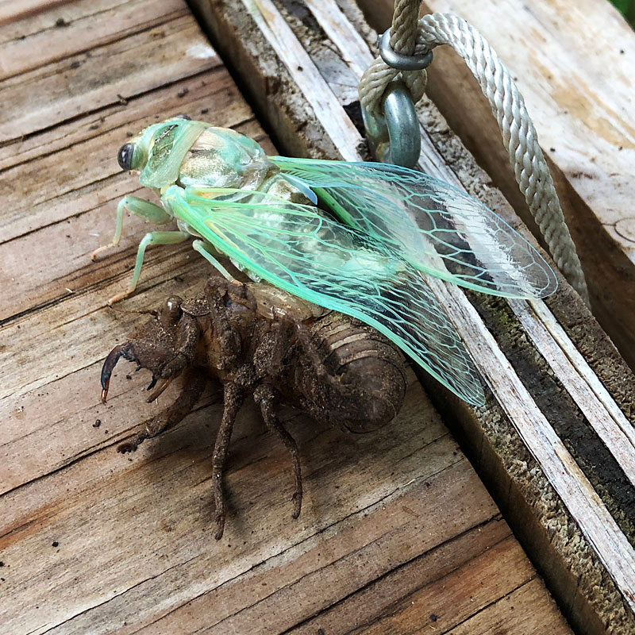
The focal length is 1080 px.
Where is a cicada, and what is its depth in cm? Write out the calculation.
Location: (335, 244)
Endpoints: (119, 161), (548, 294)
Size in pixels = √((548 - 119)² + (294 - 161)²) = 449 px
Actual size ≈ 5.4 cm
Depth = focal length × actual size / size in pixels = 1080 × 5.4 / 449 = 13.0 cm
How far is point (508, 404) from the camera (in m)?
0.120
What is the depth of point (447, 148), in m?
0.140
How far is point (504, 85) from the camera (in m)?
0.121
